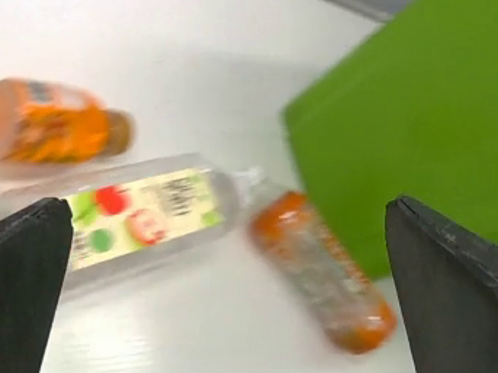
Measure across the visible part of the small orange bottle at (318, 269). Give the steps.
Actual size ≈ 19.5 cm
Endpoints: (253, 185), (377, 345)
Size in the image = sqrt((377 - 253)^2 + (345 - 185)^2) = 202 px
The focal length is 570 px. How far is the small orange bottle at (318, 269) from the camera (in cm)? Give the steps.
Depth = focal length * actual size / size in the image = 570 * 19.5 / 202 = 55.0 cm
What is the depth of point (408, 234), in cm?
13.3
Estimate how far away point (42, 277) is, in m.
0.131
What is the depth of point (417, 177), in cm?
53.3
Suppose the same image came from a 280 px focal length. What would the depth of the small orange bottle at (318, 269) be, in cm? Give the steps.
Depth = focal length * actual size / size in the image = 280 * 19.5 / 202 = 27.0 cm
